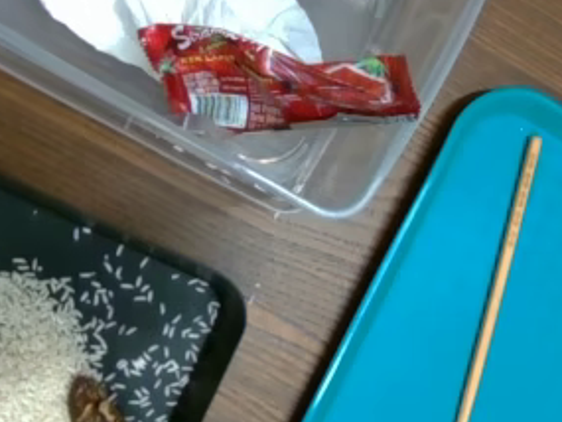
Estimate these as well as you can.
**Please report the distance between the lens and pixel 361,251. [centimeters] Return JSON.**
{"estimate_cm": 39}

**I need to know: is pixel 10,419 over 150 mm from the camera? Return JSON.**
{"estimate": true}

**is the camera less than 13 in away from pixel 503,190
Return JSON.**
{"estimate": false}

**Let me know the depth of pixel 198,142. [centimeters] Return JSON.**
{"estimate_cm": 35}

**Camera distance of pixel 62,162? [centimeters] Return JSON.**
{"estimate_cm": 36}

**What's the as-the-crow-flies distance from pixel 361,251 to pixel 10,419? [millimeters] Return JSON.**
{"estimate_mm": 222}

